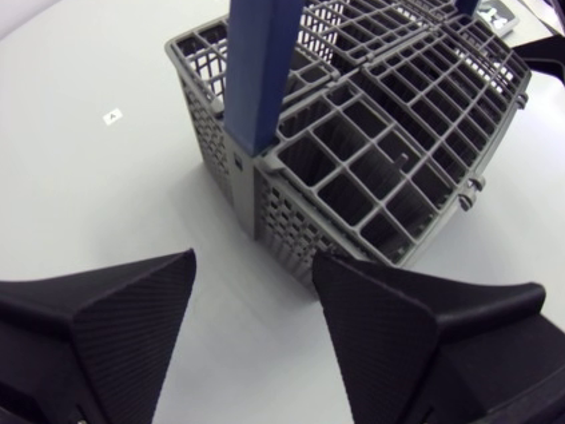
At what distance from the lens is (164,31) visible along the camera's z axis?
0.975 ft

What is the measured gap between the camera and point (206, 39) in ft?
0.437

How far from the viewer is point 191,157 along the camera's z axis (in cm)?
23.8

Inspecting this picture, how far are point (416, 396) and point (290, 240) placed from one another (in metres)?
0.104

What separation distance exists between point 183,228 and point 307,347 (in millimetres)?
124

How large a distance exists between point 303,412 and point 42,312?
0.640 feet

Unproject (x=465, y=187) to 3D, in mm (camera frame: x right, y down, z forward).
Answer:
(79, -8, 113)

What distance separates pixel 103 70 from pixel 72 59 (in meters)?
0.067

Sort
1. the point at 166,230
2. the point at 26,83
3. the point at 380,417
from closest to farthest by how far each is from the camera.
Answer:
the point at 380,417, the point at 166,230, the point at 26,83

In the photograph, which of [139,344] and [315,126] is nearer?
[139,344]

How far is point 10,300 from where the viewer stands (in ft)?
0.116

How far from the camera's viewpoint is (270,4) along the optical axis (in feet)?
0.177

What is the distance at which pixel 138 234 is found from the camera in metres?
0.211

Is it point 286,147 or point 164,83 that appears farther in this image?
point 164,83

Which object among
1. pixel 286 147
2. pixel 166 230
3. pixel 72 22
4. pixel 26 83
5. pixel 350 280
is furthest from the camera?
pixel 72 22

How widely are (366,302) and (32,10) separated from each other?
647mm

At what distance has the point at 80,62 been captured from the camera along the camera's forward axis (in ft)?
0.892

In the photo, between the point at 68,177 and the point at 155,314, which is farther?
the point at 68,177

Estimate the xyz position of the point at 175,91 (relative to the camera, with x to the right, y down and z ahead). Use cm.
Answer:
(-10.2, -11.5, 26.2)

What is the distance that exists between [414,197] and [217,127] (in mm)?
87

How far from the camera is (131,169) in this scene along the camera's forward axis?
0.753 ft

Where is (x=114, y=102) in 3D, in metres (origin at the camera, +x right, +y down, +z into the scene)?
(-0.167, -0.107, 0.253)

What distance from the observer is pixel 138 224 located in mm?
214
